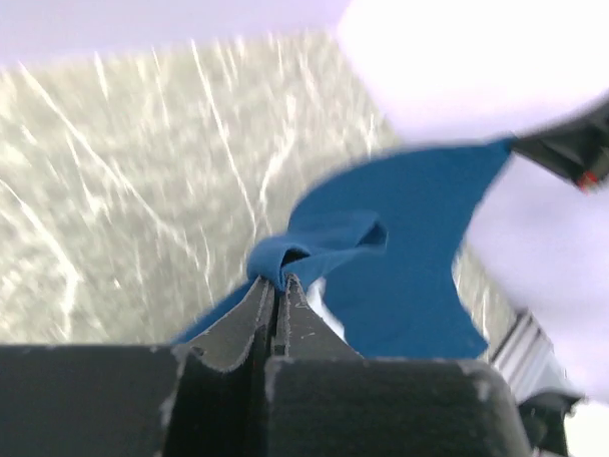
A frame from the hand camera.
The depth of the point at column 59, row 250 is 41.0 cm.
The distance between the lens and the point at column 432, row 97 is 75.6 cm.
Between the point at column 406, row 104 and the point at column 305, row 141, the one lying at greater depth is the point at column 406, row 104.
For the point at column 376, row 170 versus the point at column 364, row 366, the deeper object is the point at column 376, row 170.
The point at column 320, row 289 sits 55.1 cm from the camera.
The direct distance between the point at column 364, row 366 and the point at column 432, row 97 works out to 80.5 cm.
